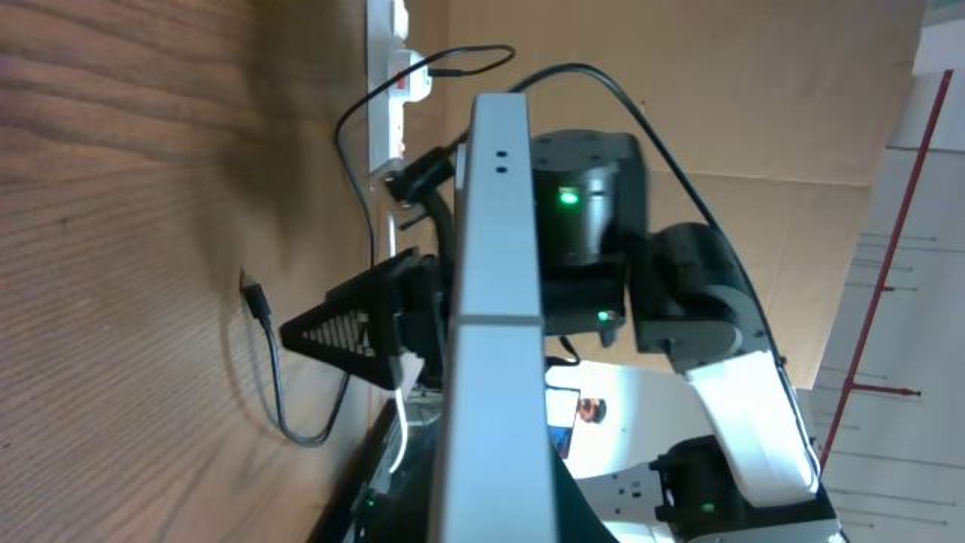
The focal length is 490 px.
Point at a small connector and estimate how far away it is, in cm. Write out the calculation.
Position in the image: (252, 293)
Opposite edges: (242, 270), (266, 321)
Size in pixels = sqrt((266 - 242)**2 + (321 - 270)**2) = 56 px
True size ~ 3.8 cm
Distance = focal length * true size / size in pixels = 490 * 3.8 / 56 = 33.2 cm
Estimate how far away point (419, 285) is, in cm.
28.0
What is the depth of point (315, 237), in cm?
43.3
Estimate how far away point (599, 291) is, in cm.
28.3
